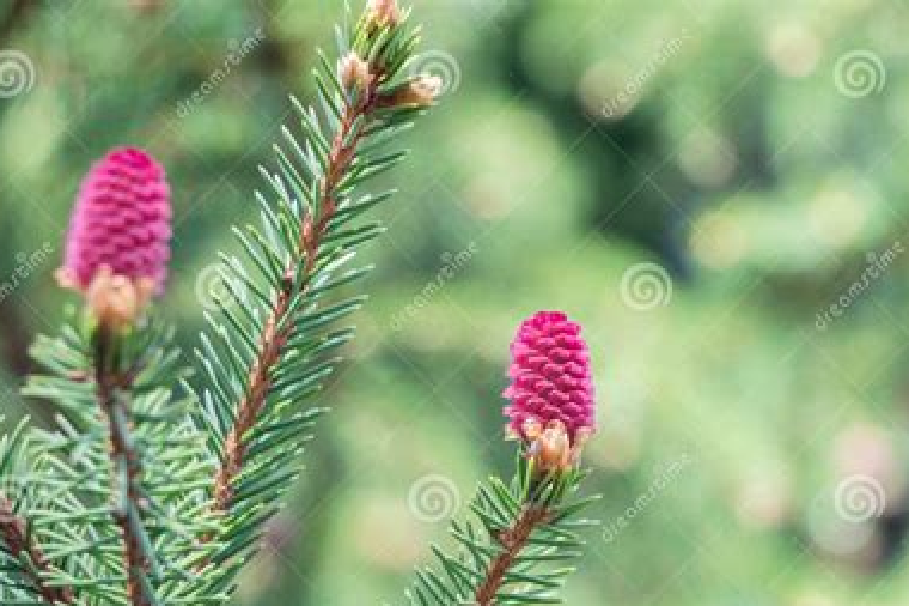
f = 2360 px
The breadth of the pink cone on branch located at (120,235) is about 1.5cm.
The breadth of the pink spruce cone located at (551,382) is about 1.3cm.
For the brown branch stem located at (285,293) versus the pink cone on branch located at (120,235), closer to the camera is the pink cone on branch.
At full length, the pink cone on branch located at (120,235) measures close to 2.5cm.
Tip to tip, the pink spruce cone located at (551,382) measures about 2.4cm.
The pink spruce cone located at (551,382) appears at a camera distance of 38.7cm.
